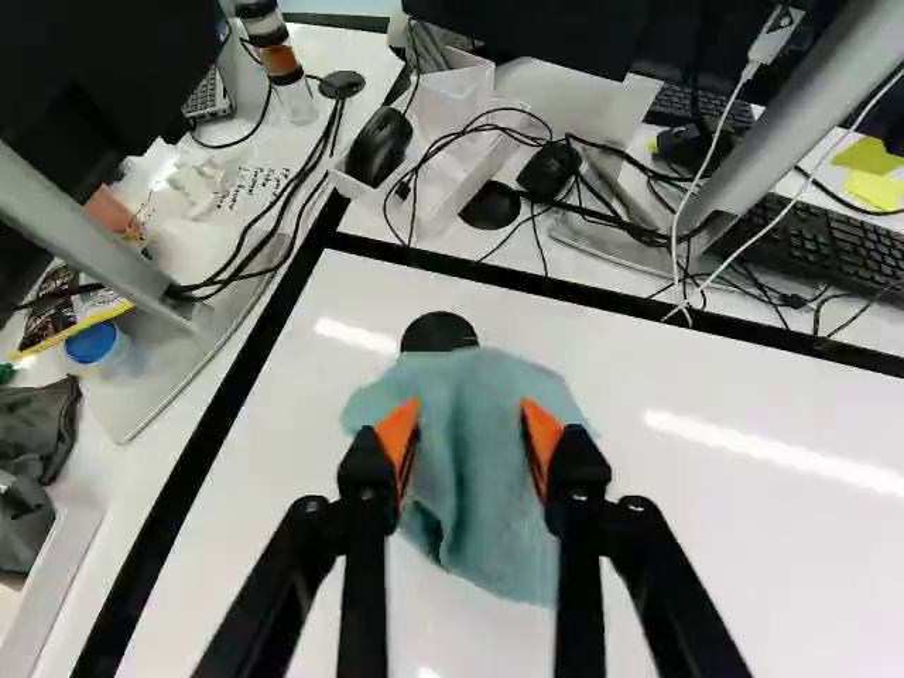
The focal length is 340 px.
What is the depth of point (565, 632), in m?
0.083
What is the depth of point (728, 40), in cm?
28.6
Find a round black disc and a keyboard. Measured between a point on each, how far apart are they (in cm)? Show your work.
Round black disc: pixel (439, 332), depth ≈ 38.7 cm
Keyboard: pixel (834, 247), depth ≈ 40.2 cm
Offset across the image ≈ 49.2 cm
Depth offset = 40.2 − 38.7 = 1.5 cm
Distance = √(offset across the image² + depth offset²) = √(49.2² + 1.5²) = 49.2 cm
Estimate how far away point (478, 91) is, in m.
0.411
